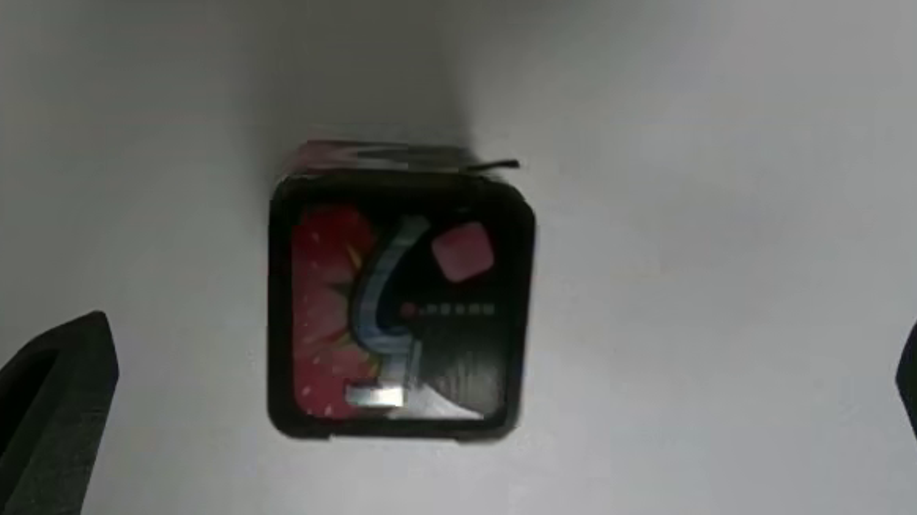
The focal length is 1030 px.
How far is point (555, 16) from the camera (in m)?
0.235
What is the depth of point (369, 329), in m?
0.164
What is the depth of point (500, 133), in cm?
24.1
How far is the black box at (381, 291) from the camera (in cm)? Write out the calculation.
Actual size ≈ 4.2 cm
Endpoints: (267, 289), (530, 294)
Size in pixels = √((530 - 267)² + (294 - 289)²) = 263 px
Depth = focal length × actual size / size in pixels = 1030 × 4.2 / 263 = 16.4 cm
